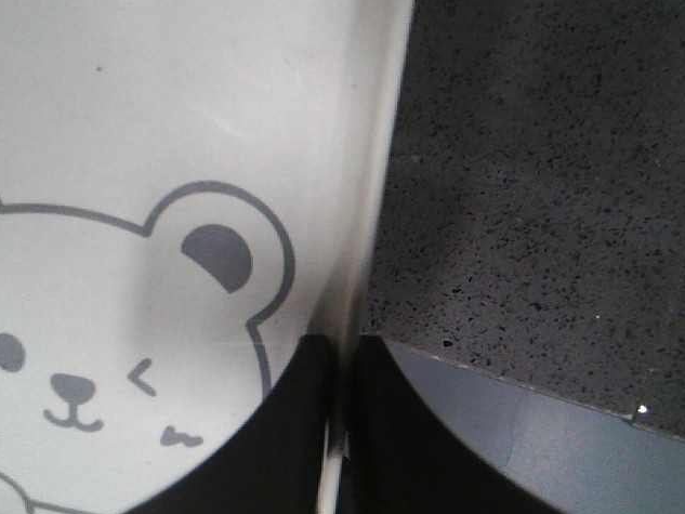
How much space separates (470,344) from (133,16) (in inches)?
7.08

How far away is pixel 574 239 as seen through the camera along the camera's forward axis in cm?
22.7

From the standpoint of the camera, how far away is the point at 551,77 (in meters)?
0.22

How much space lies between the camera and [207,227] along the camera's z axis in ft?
0.42

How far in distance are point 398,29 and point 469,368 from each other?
159 millimetres

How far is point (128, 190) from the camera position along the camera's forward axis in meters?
0.13

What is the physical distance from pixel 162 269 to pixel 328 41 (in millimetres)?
67

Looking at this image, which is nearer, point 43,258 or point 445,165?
point 43,258

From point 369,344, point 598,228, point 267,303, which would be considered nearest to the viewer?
point 369,344

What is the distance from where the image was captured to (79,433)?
0.14 m

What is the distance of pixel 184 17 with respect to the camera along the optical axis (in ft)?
0.37

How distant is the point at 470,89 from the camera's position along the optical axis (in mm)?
227

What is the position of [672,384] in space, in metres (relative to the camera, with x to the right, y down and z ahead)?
(0.137, 0.053, 0.227)

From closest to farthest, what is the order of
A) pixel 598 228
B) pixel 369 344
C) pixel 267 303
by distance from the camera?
1. pixel 369 344
2. pixel 267 303
3. pixel 598 228

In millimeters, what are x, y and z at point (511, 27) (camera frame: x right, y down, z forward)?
(71, -97, 225)

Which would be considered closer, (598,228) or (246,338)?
(246,338)

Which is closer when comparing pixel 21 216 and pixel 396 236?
pixel 21 216

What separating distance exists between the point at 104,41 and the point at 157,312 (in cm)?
6.3

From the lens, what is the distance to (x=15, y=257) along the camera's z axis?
0.439 ft

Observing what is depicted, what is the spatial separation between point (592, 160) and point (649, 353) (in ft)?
0.28

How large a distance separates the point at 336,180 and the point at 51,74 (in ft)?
0.22

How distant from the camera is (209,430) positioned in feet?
0.45

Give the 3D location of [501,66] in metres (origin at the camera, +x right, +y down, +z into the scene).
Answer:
(0.067, -0.081, 0.226)
